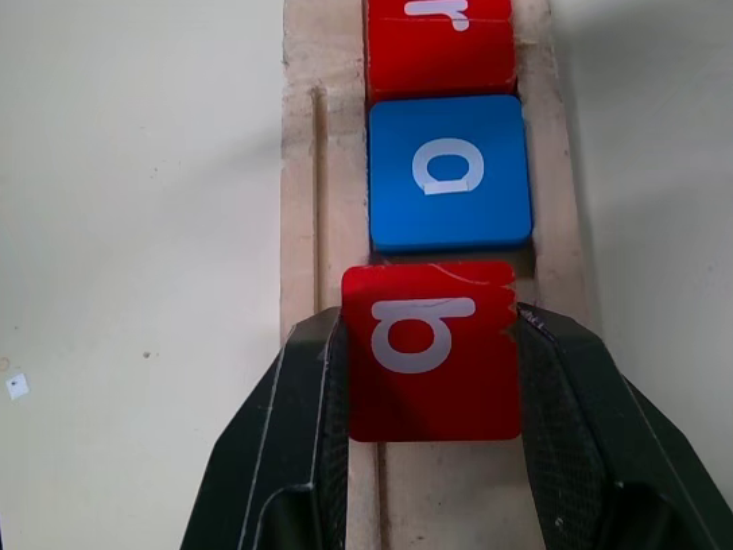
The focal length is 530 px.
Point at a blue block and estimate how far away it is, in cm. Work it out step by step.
Pixel: (448, 157)
Edges: (370, 178), (527, 169)
Size in pixels = √((527 − 370)² + (178 − 169)²) = 157 px
Real size ≈ 3.4 cm
Depth = focal length × real size ÷ size in pixels = 530 × 3.4 ÷ 157 = 11.5 cm
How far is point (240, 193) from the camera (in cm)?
14.1
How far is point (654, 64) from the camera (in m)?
0.135
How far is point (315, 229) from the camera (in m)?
0.123
